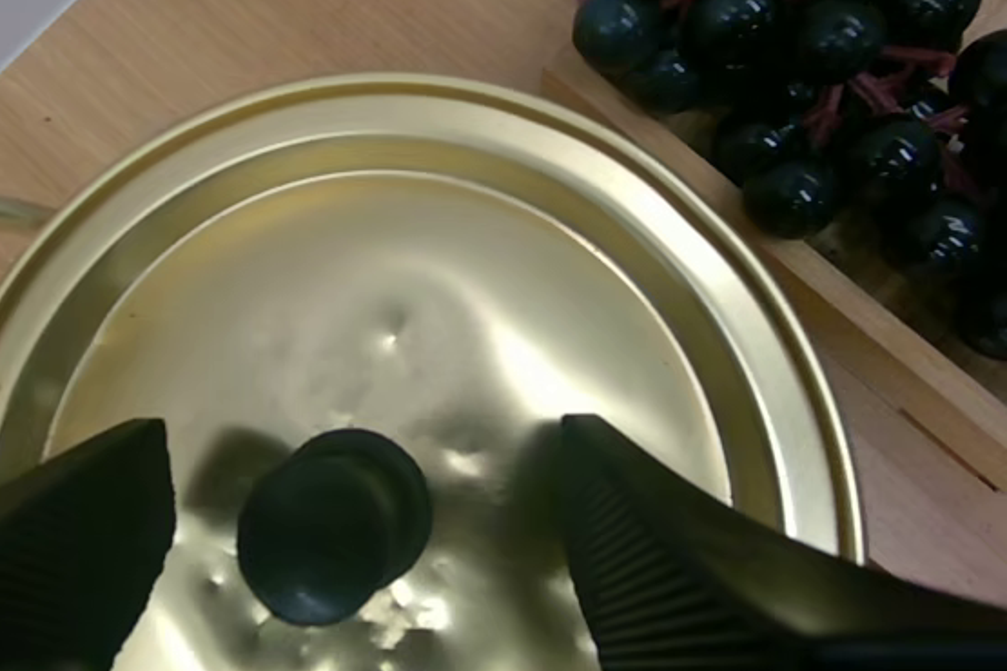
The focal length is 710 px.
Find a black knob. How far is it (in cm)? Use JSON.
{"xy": [331, 525], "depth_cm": 9.9}
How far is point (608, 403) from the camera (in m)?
0.13
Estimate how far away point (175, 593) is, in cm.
12.8
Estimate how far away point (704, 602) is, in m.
0.07
